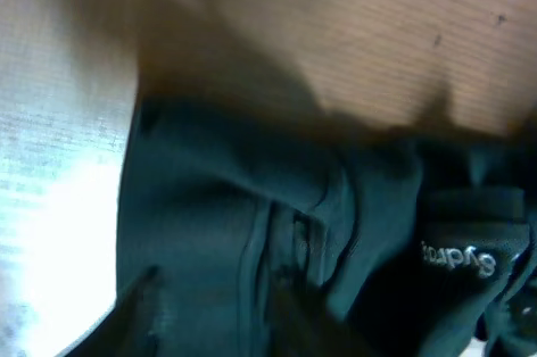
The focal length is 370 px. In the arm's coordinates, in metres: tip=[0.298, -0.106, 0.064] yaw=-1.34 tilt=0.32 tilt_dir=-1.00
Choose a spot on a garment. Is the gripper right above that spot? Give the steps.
Garment: at (412, 233)
Spot straight below the gripper: (168, 178)
Gap right in the image ~ 0.132 m
Gap up in the image ~ -0.045 m
Image right, in the arm's axes = (cos(yaw), sin(yaw)) = (cos(-1.34), sin(-1.34)) = (0.229, -0.973)
Image up, in the arm's axes = (-sin(yaw), cos(yaw)) = (0.973, 0.229)
Move = gap right * image right + gap up * image up = 0.132 * (0.229, -0.973) + (-0.045) * (0.973, 0.229) = (-0.014, -0.139) m
New position = tip + move = (0.298, -0.106) + (-0.014, -0.139) = (0.284, -0.245) m
Length of the move = sqrt((-0.014)**2 + (-0.139)**2) = 0.140 m
Lined up (within 0.02 m)? 0.140 >= 0.02, so no
